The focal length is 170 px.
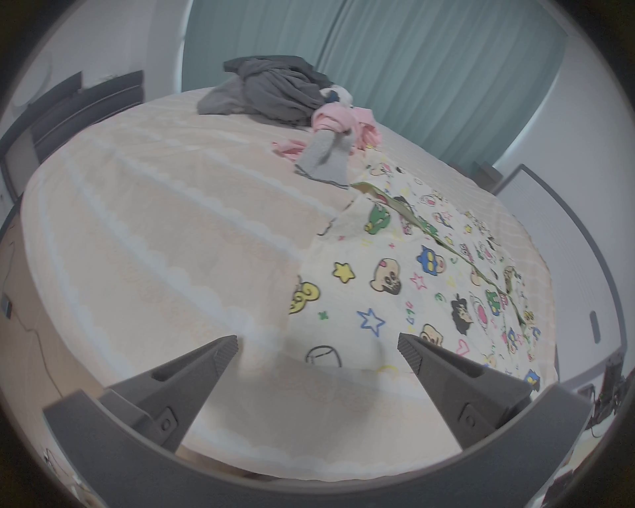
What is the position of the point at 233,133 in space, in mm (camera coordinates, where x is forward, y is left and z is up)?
(257, 156, 224)

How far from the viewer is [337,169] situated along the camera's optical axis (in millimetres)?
275

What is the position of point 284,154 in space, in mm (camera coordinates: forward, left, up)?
(256, 53, 165)

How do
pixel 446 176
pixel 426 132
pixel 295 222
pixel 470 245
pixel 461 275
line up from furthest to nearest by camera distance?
pixel 426 132
pixel 446 176
pixel 470 245
pixel 461 275
pixel 295 222

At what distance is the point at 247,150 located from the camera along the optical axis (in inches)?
9.23

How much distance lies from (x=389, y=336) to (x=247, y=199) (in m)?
0.197

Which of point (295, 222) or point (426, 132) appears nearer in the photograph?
point (295, 222)

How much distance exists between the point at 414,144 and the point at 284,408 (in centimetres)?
135.0

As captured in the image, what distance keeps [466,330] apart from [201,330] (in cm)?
28.3

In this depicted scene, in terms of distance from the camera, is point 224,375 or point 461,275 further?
point 461,275

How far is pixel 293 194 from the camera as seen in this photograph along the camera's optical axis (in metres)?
0.204

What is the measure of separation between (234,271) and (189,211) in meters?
0.083

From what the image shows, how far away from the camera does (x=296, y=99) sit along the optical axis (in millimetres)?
292

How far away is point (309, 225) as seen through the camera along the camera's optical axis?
0.600 ft

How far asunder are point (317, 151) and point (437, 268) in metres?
0.248

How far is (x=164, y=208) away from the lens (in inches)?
5.24

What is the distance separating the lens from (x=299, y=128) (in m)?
0.368

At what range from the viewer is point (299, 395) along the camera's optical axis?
0.094 m

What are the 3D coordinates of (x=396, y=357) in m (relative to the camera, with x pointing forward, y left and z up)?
(0.127, -0.069, -0.089)

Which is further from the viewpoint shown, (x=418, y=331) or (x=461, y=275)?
(x=461, y=275)

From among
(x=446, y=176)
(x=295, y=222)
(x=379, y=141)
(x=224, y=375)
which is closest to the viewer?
(x=224, y=375)

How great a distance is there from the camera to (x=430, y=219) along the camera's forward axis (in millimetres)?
292

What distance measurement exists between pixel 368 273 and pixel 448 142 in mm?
1705
